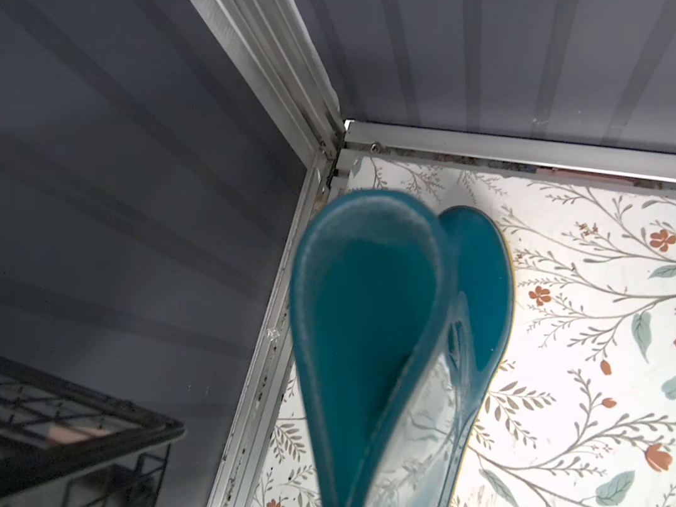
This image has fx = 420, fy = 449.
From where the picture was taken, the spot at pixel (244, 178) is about 37.6 centimeters away.
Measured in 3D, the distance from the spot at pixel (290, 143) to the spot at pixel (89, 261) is 23.1 centimeters.
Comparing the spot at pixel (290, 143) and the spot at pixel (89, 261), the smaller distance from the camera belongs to the spot at pixel (89, 261).
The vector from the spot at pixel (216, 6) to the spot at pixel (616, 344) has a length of 35.9 centimeters.
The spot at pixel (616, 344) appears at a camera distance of 30.2 centimeters.
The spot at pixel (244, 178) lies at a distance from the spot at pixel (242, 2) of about 12.2 centimeters.
